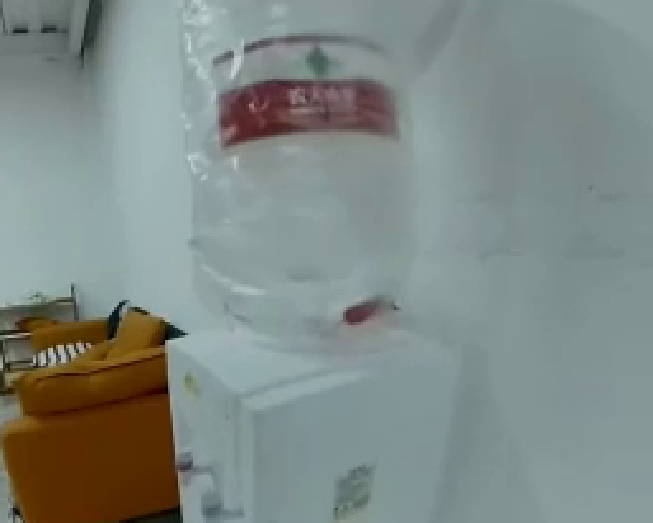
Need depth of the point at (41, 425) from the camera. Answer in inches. 29.3
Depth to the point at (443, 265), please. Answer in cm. 50.6
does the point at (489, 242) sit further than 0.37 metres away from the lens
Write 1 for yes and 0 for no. 1
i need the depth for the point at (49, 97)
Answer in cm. 249.2
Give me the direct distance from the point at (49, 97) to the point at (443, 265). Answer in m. 3.294
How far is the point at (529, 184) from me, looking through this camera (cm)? 41.7
